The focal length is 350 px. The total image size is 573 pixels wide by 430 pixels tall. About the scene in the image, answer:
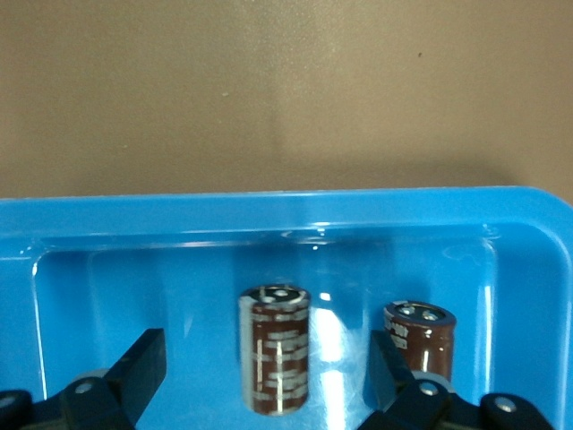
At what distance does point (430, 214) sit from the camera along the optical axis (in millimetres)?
129

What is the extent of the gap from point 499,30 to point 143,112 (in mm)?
165

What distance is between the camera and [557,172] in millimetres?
165

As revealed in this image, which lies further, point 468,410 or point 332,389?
point 332,389

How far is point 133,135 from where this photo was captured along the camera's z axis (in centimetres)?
15.3

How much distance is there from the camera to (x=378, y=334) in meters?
0.144

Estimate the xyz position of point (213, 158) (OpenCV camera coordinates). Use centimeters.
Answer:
(-3.4, -2.7, 15.6)

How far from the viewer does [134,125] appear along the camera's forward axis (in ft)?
0.500

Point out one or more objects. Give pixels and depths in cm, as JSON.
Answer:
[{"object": "tray", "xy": [269, 210], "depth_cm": 12.5}, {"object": "brown electrolytic capacitor", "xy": [275, 350], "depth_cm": 13.3}]

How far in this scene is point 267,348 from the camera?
0.133 m

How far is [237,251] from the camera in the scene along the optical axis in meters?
0.159

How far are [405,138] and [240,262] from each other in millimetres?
95

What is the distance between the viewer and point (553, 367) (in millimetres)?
147

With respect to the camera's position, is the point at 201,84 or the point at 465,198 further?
the point at 201,84

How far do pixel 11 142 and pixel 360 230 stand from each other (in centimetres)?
15.5

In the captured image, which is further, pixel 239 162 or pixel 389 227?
pixel 239 162

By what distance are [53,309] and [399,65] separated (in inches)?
7.52

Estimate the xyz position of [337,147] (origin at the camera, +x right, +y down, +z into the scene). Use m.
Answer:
(0.022, -0.033, 0.158)
